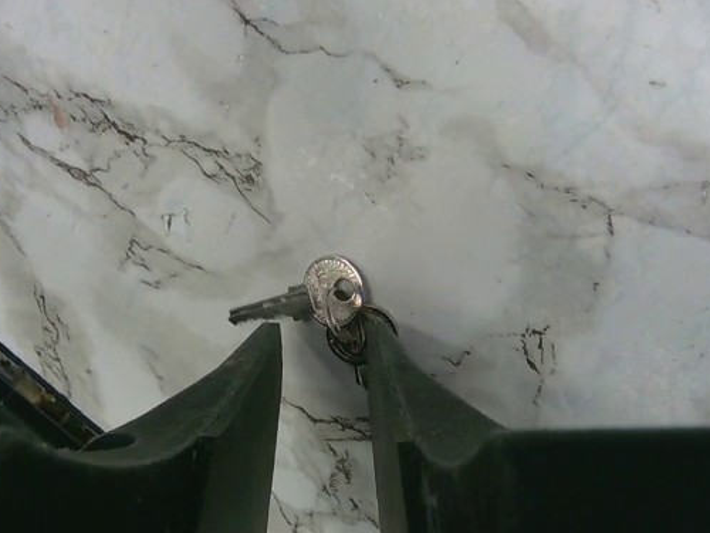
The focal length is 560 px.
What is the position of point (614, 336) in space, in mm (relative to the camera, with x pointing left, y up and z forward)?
(-63, -17, 136)

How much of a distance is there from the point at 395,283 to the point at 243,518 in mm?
77

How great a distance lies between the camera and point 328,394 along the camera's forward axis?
0.165 meters

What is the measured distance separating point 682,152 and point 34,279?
7.72 inches

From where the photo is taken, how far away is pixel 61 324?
191 mm

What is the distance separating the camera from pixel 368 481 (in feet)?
0.553

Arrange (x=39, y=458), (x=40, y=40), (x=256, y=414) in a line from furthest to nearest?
(x=40, y=40), (x=256, y=414), (x=39, y=458)

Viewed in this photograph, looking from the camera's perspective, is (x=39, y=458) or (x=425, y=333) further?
(x=425, y=333)

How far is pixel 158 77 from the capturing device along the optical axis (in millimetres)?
155

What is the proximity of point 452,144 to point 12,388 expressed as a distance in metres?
0.194

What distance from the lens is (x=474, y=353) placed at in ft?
0.485

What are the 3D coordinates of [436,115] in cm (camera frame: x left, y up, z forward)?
(-2.0, 3.6, 13.5)

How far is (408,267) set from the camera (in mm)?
147

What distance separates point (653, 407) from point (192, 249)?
132 mm

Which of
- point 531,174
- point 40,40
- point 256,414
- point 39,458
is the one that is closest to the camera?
point 39,458

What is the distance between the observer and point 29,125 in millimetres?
173

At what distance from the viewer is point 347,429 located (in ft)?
0.545

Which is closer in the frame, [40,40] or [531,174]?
[531,174]

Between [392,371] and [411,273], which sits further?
[411,273]

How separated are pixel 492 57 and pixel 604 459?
0.113 m

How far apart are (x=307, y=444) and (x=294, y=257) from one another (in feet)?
0.195

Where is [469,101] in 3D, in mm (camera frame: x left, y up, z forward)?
(-27, 39, 132)

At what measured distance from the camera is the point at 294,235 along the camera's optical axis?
15.5 centimetres
